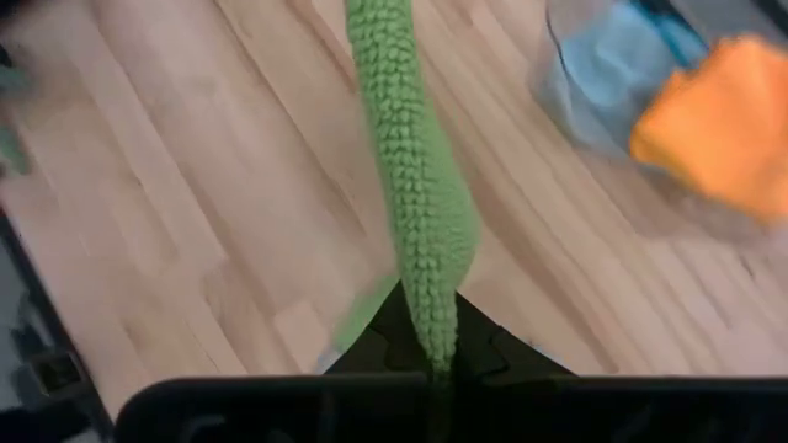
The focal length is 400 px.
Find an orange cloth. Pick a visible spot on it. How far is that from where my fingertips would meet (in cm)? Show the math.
Where the fingertips would meet: pixel (428, 291), depth ~ 10.9 cm
Orange cloth: pixel (709, 133), depth ~ 35.2 cm
Ahead = object depth - fingertip depth = 35.2 - 10.9 = 24.3 cm
Right of the fingertips ~ 27.6 cm
Down from the fingertips ~ -9.9 cm
Total distance = sqrt(ahead**2 + right**2 + down**2) = sqrt(24.3**2 + 27.6**2 + (-9.9)**2) = 38.1 cm
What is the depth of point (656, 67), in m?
0.393
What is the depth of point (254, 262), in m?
0.434
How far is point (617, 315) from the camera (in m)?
0.404
